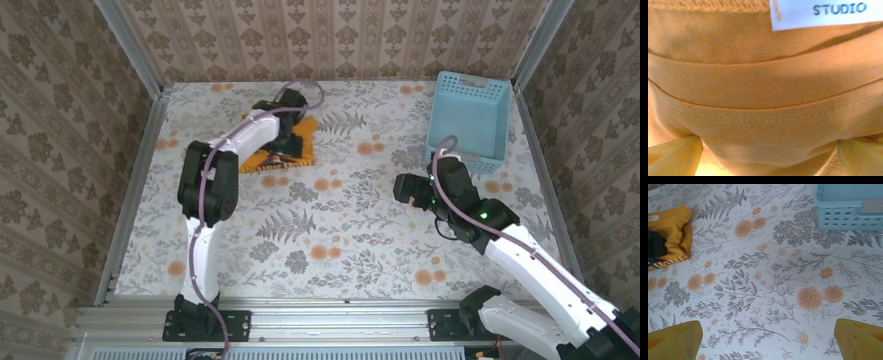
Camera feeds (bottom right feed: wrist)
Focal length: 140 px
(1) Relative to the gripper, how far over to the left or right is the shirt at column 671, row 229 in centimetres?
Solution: 23.3 cm left
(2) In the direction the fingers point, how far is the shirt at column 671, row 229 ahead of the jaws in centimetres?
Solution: about 29.4 cm
